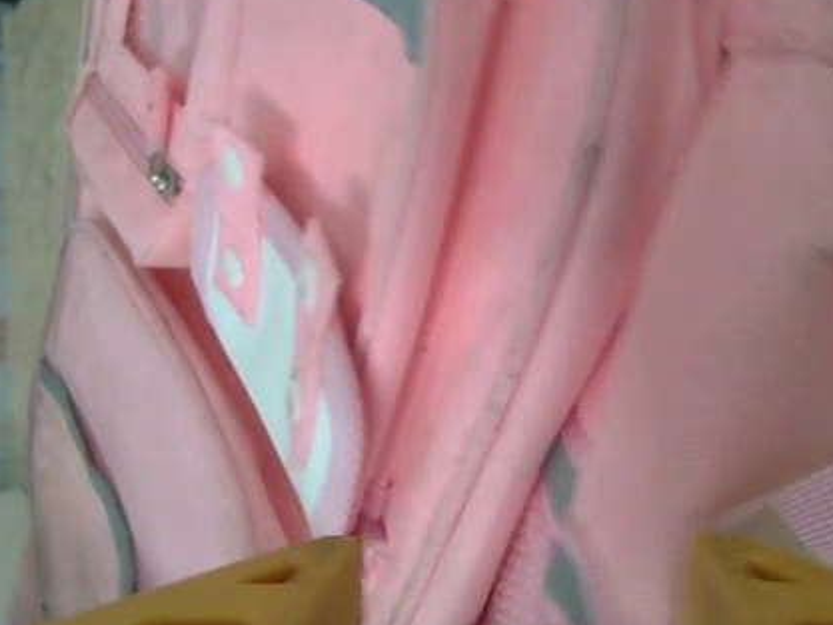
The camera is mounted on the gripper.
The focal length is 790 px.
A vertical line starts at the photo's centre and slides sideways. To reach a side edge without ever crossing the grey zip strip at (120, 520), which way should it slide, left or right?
Right.

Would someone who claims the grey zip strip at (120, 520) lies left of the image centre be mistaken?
No.

